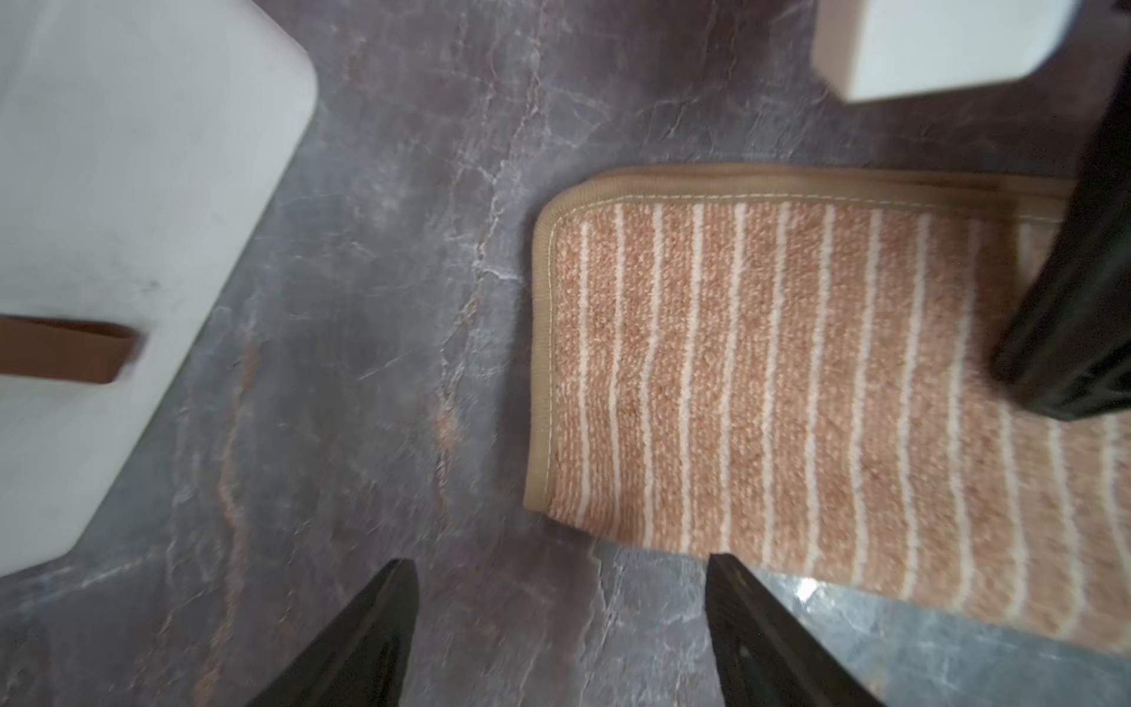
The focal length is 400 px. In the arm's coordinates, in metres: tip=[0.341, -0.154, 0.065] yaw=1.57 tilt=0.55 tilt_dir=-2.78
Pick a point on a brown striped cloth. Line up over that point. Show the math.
Brown striped cloth: at (771, 408)
Where the gripper would land: (590, 507)
Offset right in the image ≈ 0.062 m
Offset up in the image ≈ 0.034 m
Image right, in the arm's axes = (cos(yaw), sin(yaw)) = (cos(1.57), sin(1.57)) = (0.001, 1.000)
Image up, in the arm's axes = (-sin(yaw), cos(yaw)) = (-1.000, 0.001)
Move = offset right * image right + offset up * image up = 0.062 * (0.001, 1.000) + 0.034 * (-1.000, 0.001) = (-0.034, 0.062) m
Target = tip + move = (0.341, -0.154) + (-0.034, 0.062) = (0.307, -0.092) m
Distance to move = sqrt((-0.034)^2 + 0.062^2) = 0.071 m
Lined up already (within 0.02 m)? 0.071 >= 0.02, so no
